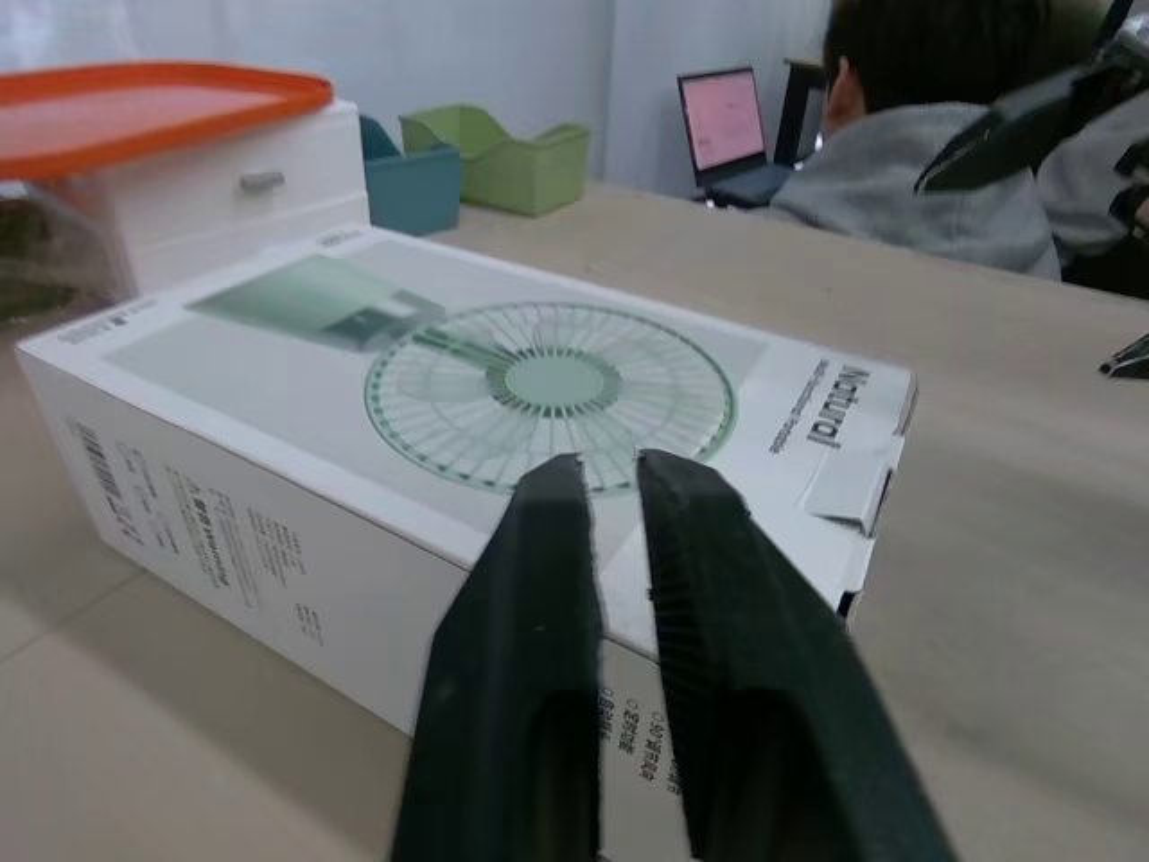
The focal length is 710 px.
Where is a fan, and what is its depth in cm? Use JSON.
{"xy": [492, 390], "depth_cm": 21.0}
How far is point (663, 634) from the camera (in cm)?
7.6
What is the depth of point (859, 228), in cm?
71.1
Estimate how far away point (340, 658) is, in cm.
20.0
